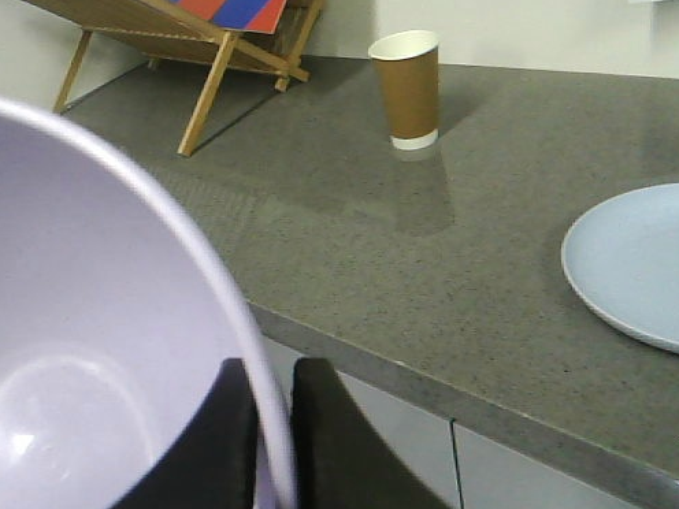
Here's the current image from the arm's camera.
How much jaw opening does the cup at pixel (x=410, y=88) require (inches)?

My estimate is 2.8 inches.

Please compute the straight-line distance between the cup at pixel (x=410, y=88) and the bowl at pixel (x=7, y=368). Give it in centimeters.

Straight line: 74.3 centimeters.

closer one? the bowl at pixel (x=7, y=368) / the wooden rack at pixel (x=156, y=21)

The nearer one is the bowl.

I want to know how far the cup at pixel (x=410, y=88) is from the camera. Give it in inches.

About 33.0 inches.

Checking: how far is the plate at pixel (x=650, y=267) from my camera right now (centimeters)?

59.9 centimeters or so.

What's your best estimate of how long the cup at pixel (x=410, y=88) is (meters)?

My estimate is 0.153 meters.

